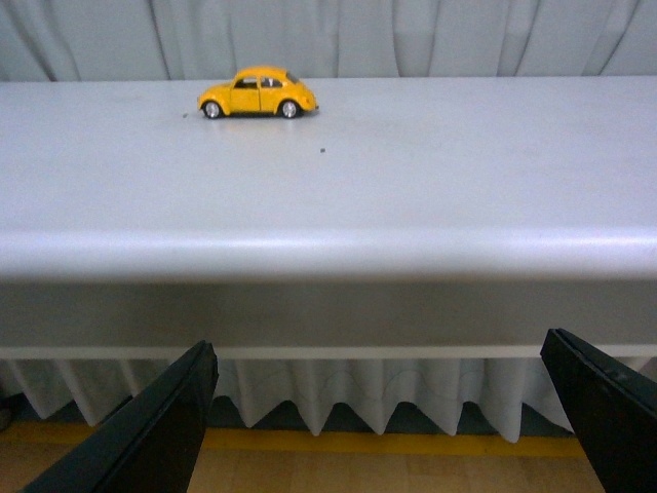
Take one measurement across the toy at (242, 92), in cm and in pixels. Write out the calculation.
True size ≈ 11.4 cm
Opposite edges: (203, 92), (312, 92)
Size in the image = 312 − 203 = 109 px
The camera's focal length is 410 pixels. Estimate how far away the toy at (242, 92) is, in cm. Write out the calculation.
Depth = focal length × true size ÷ size in the image = 410 × 11.4 ÷ 109 = 42.9 cm
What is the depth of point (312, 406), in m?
0.832
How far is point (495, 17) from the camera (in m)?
0.550
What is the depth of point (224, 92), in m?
0.421
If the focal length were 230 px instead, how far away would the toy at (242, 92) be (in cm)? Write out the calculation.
Depth = focal length × true size ÷ size in the image = 230 × 11.4 ÷ 109 = 24.1 cm
